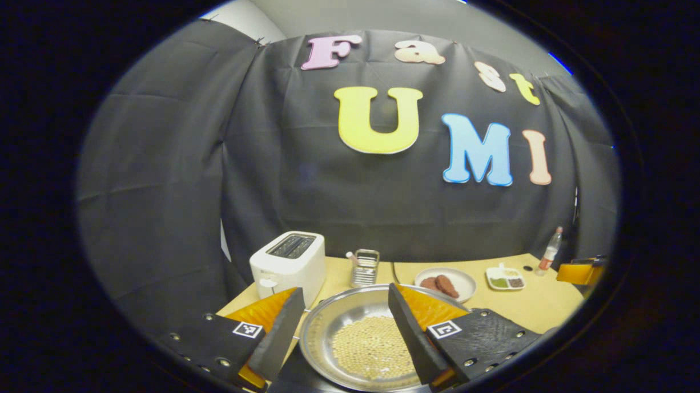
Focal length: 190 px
What's the range from the camera to pixel (208, 211), in inches? Digits only.
23.0
Is the white toaster at (287, 263) located more distant from the camera compared to pixel (356, 189)? Return a boolean.
False
Work out how far pixel (345, 84) is from the camera's viewpoint. Measure in inches. Digits only.
24.8
Tell me how far into the scene pixel (385, 71) sits, measured from the camera. Measure in inches. Digits only.
23.9
Quick check: how far is the white toaster at (287, 263) from pixel (356, 189), in inches? Digits only.
16.7
Taking pixel (264, 258) as the closer one, how much farther is pixel (410, 78), in inches? Digits only.
10.2
